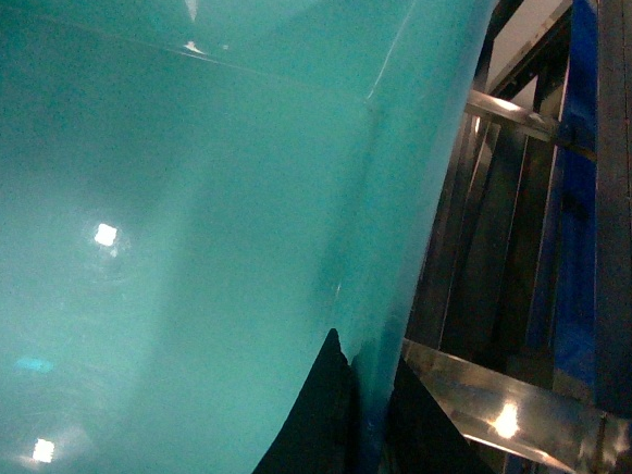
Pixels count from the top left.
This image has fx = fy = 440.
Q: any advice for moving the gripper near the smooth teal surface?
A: go slow, avoid scraping it
Q: Give me the depth of the surface at x=479, y=385. Use centimeters. Leave out the unit.
A: 22
Q: What depth does the camera see the point located at x=177, y=244 at (centimeters)? Leave out the unit.
A: 18
Q: Compute the depth of the surface at x=138, y=55 in camera coordinates. Use centimeters. Leave out the unit.
A: 19
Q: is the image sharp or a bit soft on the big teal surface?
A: a bit soft
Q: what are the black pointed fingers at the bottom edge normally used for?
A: gripping and picking up objects
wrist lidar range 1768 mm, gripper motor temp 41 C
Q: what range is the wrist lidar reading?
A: 1768 mm
Q: How far away from the viewer does the surface at x=269, y=91 sit (centimeters)? Leave out the unit.
A: 19
